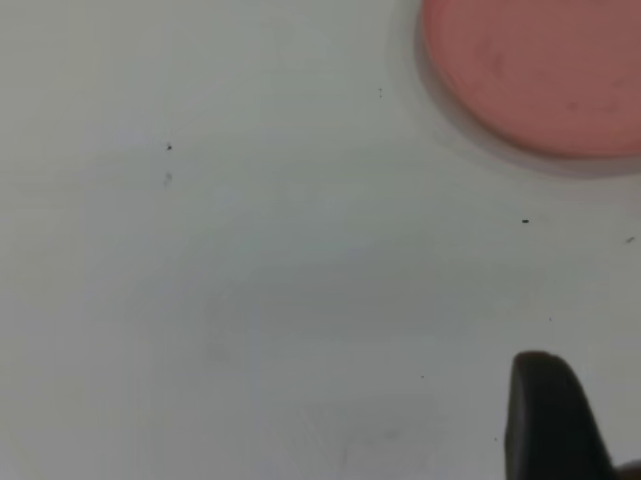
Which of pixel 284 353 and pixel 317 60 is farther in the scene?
pixel 317 60

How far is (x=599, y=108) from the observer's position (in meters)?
0.493

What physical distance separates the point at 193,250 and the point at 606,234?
23.0cm

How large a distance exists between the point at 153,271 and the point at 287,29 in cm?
18.1

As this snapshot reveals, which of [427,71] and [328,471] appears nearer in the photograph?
[328,471]

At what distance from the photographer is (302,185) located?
0.485 meters

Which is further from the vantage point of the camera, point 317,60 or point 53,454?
point 317,60

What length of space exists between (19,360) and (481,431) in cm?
24.2

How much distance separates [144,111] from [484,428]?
0.896ft

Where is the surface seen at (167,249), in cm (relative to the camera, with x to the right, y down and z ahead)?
(-8.5, 0.5, 47.3)

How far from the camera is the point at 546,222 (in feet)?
1.526

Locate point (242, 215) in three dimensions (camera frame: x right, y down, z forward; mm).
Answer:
(-44, -14, 479)

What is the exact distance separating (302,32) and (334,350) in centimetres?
21.3

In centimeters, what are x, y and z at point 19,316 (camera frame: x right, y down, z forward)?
(-16.1, 4.1, 46.1)

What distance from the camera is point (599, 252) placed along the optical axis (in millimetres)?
456

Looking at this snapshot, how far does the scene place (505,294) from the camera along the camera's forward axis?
1.471 feet

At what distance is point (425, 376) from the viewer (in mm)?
432

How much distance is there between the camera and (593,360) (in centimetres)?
43.0

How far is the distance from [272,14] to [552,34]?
178mm

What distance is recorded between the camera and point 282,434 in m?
0.425

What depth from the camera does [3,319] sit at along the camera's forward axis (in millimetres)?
461
